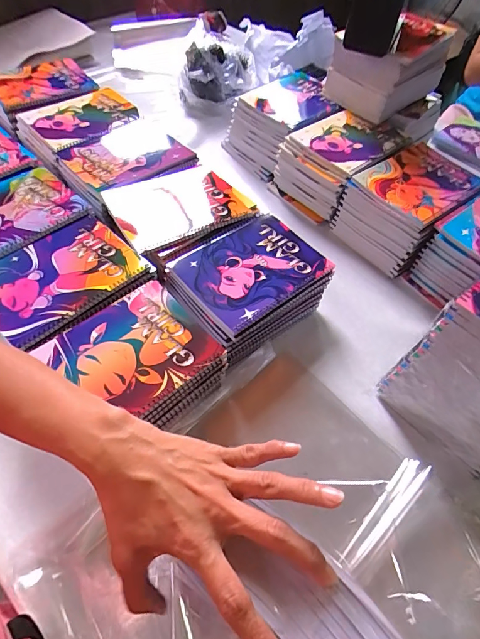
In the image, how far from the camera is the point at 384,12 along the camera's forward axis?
0.569m

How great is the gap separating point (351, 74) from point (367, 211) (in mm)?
286

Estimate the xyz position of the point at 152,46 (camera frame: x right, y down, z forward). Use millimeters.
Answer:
(-227, -709, 952)

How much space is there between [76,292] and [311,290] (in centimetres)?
32.4

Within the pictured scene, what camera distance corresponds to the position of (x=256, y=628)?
0.204 m

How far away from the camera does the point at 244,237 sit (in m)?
0.568

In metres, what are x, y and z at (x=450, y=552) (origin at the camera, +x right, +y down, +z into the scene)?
(0.231, 0.256, 0.404)

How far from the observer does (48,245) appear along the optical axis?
0.517 m

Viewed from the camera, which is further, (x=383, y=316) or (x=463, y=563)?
(x=383, y=316)

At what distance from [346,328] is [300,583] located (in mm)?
403

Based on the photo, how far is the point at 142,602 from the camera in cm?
23.6

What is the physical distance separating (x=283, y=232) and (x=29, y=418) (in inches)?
17.06

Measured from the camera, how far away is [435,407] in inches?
17.24

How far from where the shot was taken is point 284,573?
0.756 feet

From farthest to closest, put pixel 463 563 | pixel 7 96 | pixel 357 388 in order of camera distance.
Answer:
pixel 7 96 > pixel 357 388 > pixel 463 563

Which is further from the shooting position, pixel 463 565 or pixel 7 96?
pixel 7 96

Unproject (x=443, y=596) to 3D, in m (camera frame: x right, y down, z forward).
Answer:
(0.210, 0.286, 0.379)

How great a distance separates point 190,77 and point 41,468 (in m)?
0.821

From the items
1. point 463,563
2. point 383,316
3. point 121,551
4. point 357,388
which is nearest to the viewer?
point 121,551

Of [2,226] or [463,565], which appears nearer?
[463,565]

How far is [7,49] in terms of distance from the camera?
37.40 inches

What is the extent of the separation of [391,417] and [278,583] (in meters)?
0.335

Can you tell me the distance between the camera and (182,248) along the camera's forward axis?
1.808 ft
